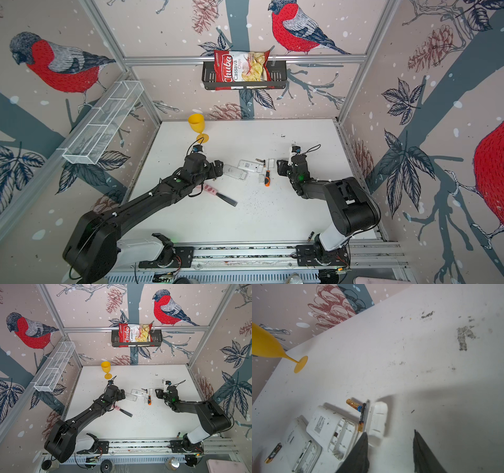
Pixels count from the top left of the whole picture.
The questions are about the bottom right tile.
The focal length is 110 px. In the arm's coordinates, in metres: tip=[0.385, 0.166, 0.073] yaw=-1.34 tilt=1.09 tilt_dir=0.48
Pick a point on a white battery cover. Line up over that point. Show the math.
White battery cover: pixel (377, 420)
Spot straight below the gripper: (409, 440)
Gap right in the picture ≈ -0.050 m
Gap up in the picture ≈ 0.027 m
Picture right, in the arm's axes = (cos(yaw), sin(yaw)) = (cos(-1.34), sin(-1.34)) = (0.229, -0.973)
Picture up, in the arm's axes = (-sin(yaw), cos(yaw)) = (0.973, 0.229)
Move = gap right × picture right + gap up × picture up = -0.050 × (0.229, -0.973) + 0.027 × (0.973, 0.229) = (0.015, 0.055) m
New position = tip + move = (0.385, 0.166) + (0.015, 0.055) = (0.400, 0.221) m
Distance to move = √(0.015² + 0.055²) = 0.057 m
Already lined up (within 0.02 m)? 0.057 ≥ 0.02, so no
